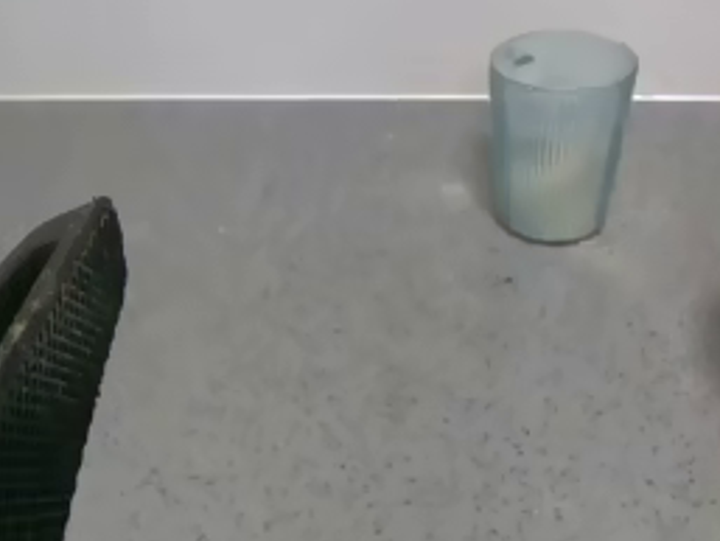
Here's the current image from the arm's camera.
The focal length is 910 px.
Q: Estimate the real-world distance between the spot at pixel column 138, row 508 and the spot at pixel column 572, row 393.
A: 8.5 inches
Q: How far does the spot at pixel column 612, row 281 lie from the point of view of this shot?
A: 20.7 inches
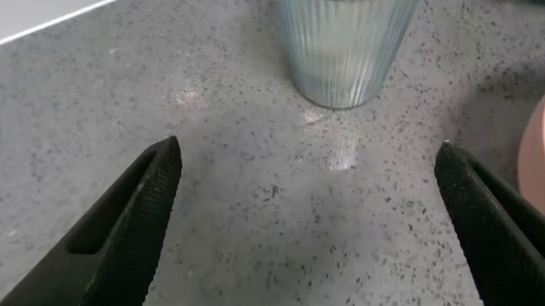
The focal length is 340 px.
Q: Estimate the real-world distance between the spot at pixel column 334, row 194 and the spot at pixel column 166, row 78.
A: 6.5 inches
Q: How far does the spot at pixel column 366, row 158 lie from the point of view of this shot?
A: 9.3 inches
